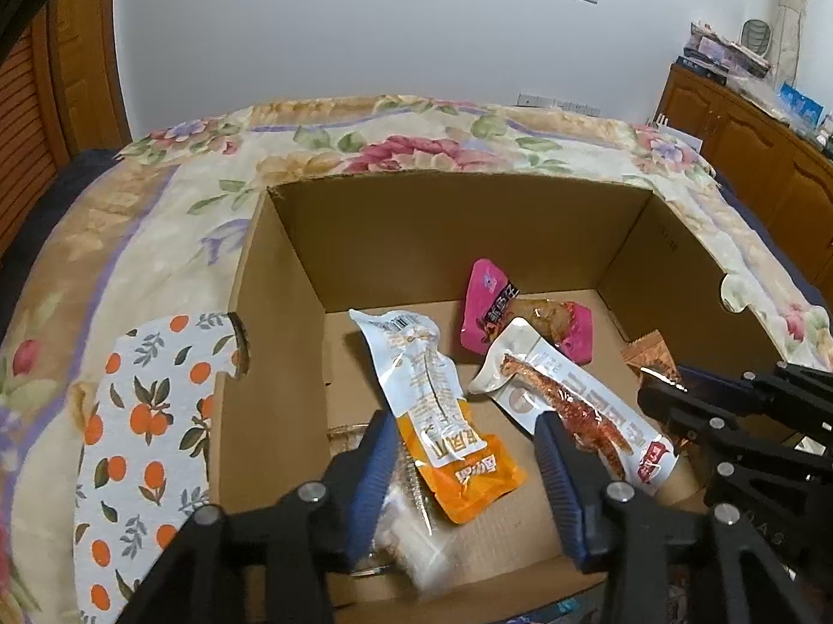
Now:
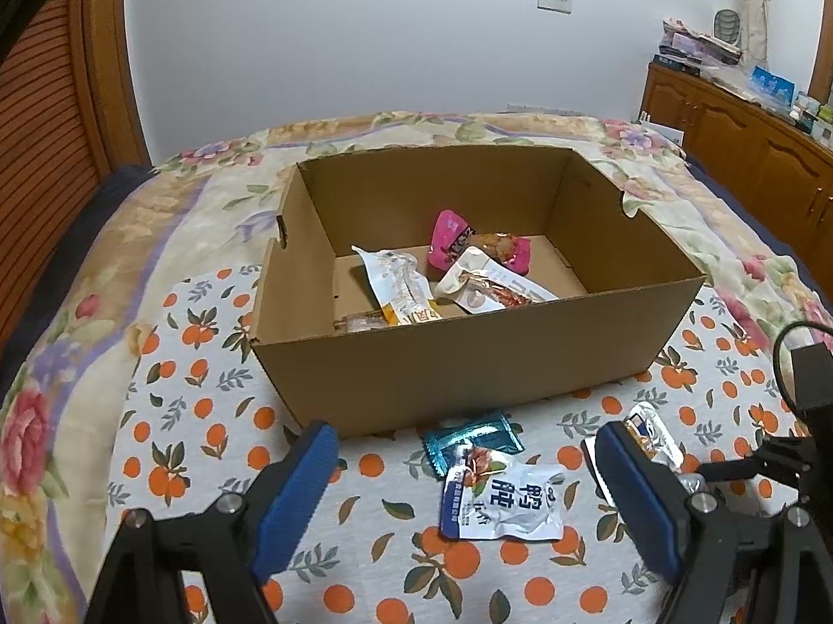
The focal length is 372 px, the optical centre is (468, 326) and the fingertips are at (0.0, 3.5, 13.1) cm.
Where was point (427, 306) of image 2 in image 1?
[461, 423]
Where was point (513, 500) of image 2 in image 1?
out of view
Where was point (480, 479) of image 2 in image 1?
out of view
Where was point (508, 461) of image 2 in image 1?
out of view
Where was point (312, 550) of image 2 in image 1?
out of view
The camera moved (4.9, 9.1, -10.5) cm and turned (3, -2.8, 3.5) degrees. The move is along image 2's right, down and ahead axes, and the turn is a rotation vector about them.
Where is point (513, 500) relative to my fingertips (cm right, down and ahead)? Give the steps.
Match in image 1: out of view, so can't triangulate
Depth ~ 22.9 cm
Right of the camera ~ 3.0 cm
Down from the camera ~ 11.7 cm
From the fingertips = (right, down, depth) - fingertips = (3.0, 11.7, 22.9) - (0.0, 3.5, 13.1) = (3.0, 8.2, 9.8) cm
Between the fingers? no
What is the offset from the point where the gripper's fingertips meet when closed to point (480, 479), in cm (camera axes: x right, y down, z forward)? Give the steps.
Match in image 1: out of view, so can't triangulate
Depth ~ 23.9 cm
Right of the camera ~ 0.9 cm
Down from the camera ~ 10.5 cm
From the fingertips = (right, down, depth) - fingertips = (0.9, 10.5, 23.9) - (0.0, 3.5, 13.1) = (0.9, 7.0, 10.8) cm
Between the fingers? no
